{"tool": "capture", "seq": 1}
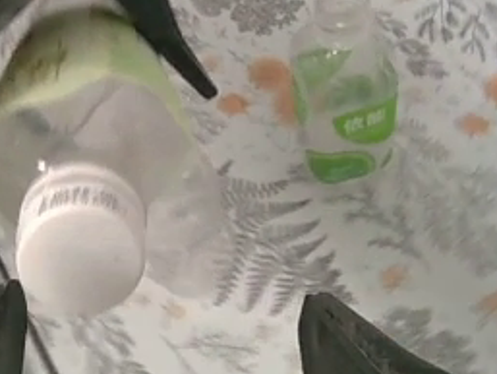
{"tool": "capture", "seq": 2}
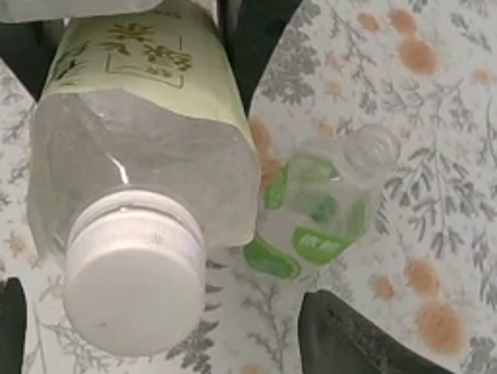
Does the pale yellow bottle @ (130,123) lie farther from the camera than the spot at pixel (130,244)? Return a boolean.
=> true
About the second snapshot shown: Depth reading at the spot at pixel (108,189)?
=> 177 mm
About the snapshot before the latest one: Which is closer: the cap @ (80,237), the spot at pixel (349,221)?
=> the cap @ (80,237)
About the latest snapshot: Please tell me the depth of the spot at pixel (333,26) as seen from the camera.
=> 703 mm
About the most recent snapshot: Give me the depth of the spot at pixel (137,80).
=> 190 mm
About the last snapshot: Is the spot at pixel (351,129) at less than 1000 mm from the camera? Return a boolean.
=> true
